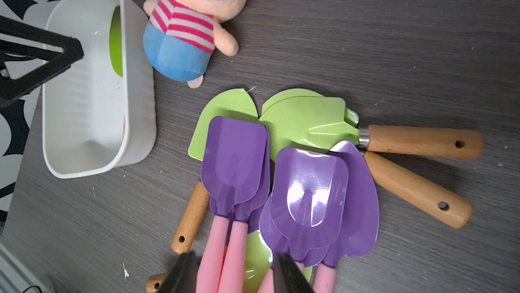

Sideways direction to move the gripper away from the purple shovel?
Left.
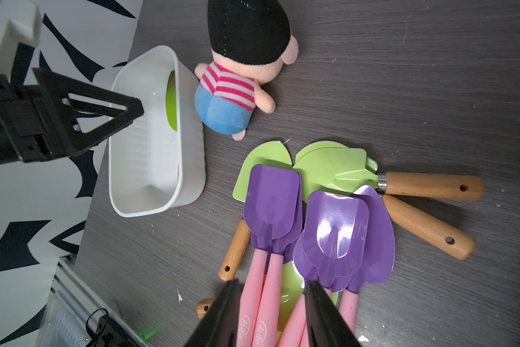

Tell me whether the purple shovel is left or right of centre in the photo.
Right.
